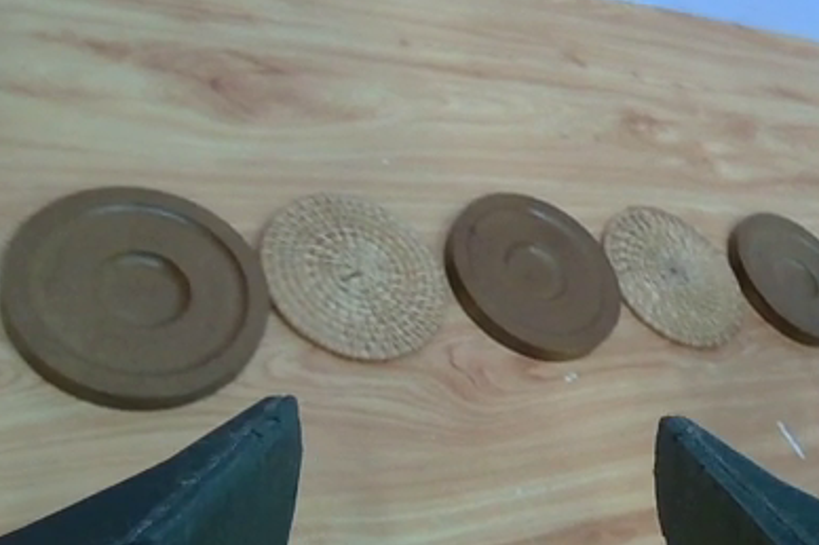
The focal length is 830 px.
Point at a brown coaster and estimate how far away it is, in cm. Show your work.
Location: (136, 301)
Edges: (1, 298), (267, 298)
Size in pixels = 267 - 1 = 266 px
True size: about 10.7 cm
Distance from the camera = focal length * true size / size in pixels = 830 * 10.7 / 266 = 33.4 cm
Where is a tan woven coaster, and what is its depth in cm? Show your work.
Location: (355, 284)
Edges: (283, 209), (422, 348)
Size in pixels = sqrt((422 - 283)^2 + (348 - 209)^2) = 197 px
True size: about 10.0 cm
Distance from the camera = focal length * true size / size in pixels = 830 * 10.0 / 197 = 42.1 cm
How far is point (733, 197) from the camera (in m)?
0.62
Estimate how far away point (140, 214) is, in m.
0.38
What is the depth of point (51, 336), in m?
0.33
